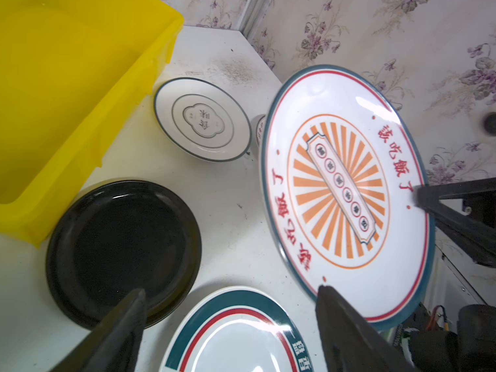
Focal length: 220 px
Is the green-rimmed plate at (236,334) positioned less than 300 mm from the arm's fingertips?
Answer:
yep
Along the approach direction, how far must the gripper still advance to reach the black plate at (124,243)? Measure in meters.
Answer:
Around 0.128 m forward.
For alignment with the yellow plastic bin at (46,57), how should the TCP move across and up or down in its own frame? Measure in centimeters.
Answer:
Move 26.4 cm to the left and 8.6 cm up.
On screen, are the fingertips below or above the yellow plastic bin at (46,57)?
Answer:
In the camera image, the fingertips are below the yellow plastic bin at (46,57).
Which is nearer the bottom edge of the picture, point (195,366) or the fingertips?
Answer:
Point (195,366) is closer to the bottom edge than the fingertips.
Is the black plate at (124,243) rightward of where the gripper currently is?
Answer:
nope
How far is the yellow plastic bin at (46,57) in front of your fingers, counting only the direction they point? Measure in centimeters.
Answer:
29.5 cm forward.
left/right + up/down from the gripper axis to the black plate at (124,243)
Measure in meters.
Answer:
The sideways and vertical offset from the gripper's axis to the black plate at (124,243) is 0.118 m to the left and 0.087 m down.
